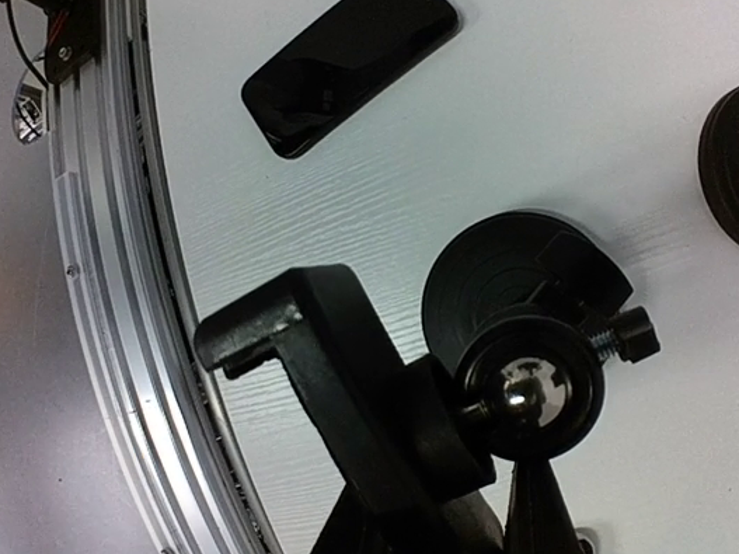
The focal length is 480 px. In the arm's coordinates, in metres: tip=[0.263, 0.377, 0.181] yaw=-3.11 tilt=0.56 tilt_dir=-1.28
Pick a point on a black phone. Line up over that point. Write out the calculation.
Black phone: at (394, 20)
Where the gripper would land: (423, 481)
Offset right in the image ~ -0.044 m
Offset up in the image ~ 0.208 m
Image right, in the arm's axes = (cos(yaw), sin(yaw)) = (cos(-3.11), sin(-3.11)) = (-1.000, -0.032)
Image up, in the arm's axes = (-sin(yaw), cos(yaw)) = (0.032, -1.000)
Move = offset right * image right + offset up * image up = -0.044 * (-1.000, -0.032) + 0.208 * (0.032, -1.000) = (0.051, -0.207) m
New position = tip + move = (0.263, 0.377) + (0.051, -0.207) = (0.314, 0.170) m
Distance to move = sqrt(0.051**2 + (-0.207)**2) = 0.213 m
Already lined up (within 0.02 m)? 0.213 >= 0.02, so no
